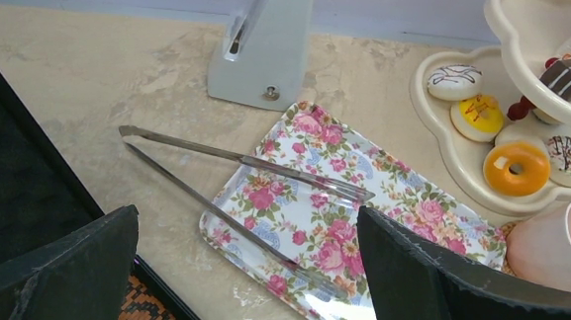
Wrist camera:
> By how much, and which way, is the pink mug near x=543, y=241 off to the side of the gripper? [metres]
Right: 0.291 metres
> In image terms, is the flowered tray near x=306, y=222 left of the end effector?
No
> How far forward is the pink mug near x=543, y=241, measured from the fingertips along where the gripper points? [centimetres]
10.8 centimetres
